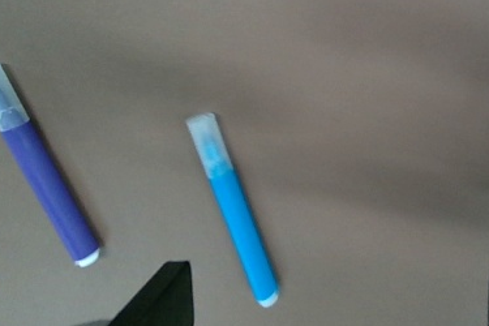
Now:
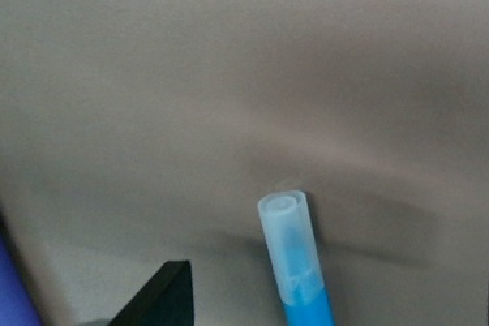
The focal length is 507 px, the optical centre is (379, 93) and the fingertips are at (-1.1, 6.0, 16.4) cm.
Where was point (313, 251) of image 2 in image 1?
[222, 146]
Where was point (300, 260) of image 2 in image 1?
[214, 151]
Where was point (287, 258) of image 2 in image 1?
[206, 150]
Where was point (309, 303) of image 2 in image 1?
[222, 175]
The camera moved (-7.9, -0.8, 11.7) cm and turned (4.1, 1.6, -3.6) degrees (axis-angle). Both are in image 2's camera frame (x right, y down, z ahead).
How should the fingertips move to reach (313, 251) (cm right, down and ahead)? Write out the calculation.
Same point in image 1: (222, 146)
Lens distortion: small
Without the rotation = (222, 146) rotated by (-4.1, -1.6, 3.6) degrees = (201, 173)
Disparity in x = 201 - 313 = -112 px
Pixels from centre = 201 - 379 = -178 px
Depth = (focal length · move right - pixels from centre · move ahead) / disparity = (507 · (-7.9) - (-178) · 11.7) / (-112) = (-4005.3 - (-2082.6)) / (-112) = -1922.7 / (-112) = 17.2 cm
Right of the camera = (x - centre x) · depth / focal length = (313 - 379) · 17.2 / 507 = -2.2 cm
Down from the camera = (y - centre y) · depth / focal length = (251 - 93) · 17.2 / 507 = 5.4 cm
From the fingertips = (right, down, depth) - fingertips = (-2.2, 5.4, 17.2) - (-1.1, 6.0, 16.4) = (-1.1, -0.6, 0.8) cm
Between the fingers? maybe
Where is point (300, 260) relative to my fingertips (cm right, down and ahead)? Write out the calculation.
Same point in image 1: (214, 151)
Lens distortion: small
Without the rotation = (214, 151) rotated by (-4.1, -1.6, 3.6) degrees = (192, 178)
Disparity in x = 192 - 300 = -108 px
Pixels from centre = 192 - 379 = -187 px
Depth = (focal length · move right - pixels from centre · move ahead) / disparity = (507 · (-7.9) - (-187) · 11.7) / (-108) = (-4005.3 - (-2187.9)) / (-108) = -1817.4 / (-108) = 16.8 cm
Right of the camera = (x - centre x) · depth / focal length = (300 - 379) · 16.8 / 507 = -2.6 cm
Down from the camera = (y - centre y) · depth / focal length = (260 - 93) · 16.8 / 507 = 5.5 cm
From the fingertips = (right, down, depth) - fingertips = (-2.6, 5.5, 16.8) - (-1.1, 6.0, 16.4) = (-1.5, -0.5, 0.4) cm
Between the fingers? maybe
